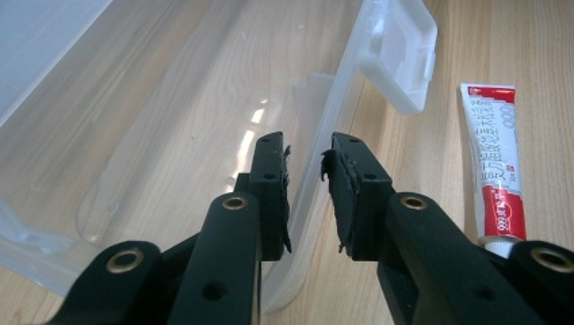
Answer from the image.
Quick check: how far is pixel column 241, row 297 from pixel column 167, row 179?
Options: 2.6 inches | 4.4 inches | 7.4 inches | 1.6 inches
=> 7.4 inches
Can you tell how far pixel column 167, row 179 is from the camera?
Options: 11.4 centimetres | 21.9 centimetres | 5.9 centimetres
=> 21.9 centimetres
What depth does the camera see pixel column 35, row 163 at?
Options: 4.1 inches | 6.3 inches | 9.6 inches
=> 9.6 inches
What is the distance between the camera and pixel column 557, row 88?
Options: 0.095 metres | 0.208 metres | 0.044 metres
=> 0.208 metres
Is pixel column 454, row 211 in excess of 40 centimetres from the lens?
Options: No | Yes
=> No
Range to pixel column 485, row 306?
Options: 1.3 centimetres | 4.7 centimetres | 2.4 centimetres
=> 4.7 centimetres
